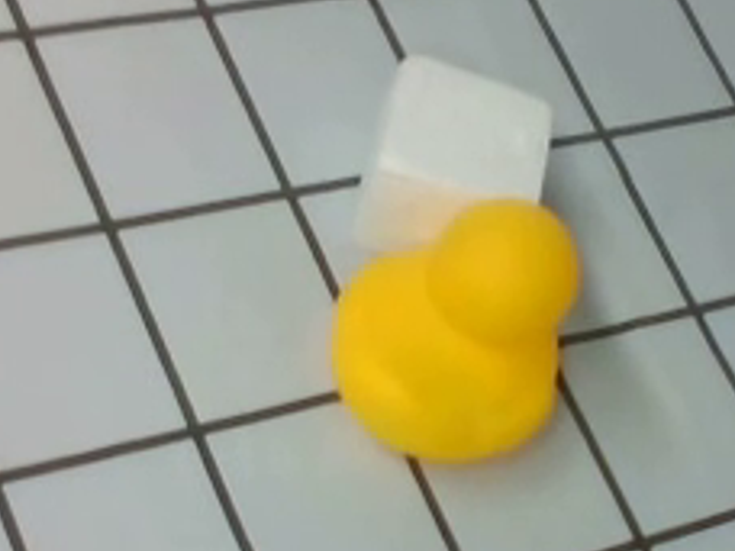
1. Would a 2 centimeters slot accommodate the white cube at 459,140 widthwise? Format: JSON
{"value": false}
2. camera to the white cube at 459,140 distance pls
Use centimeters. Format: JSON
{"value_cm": 40.2}
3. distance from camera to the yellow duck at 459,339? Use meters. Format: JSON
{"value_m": 0.381}
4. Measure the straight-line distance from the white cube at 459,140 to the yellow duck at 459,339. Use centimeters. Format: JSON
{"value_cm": 4.8}
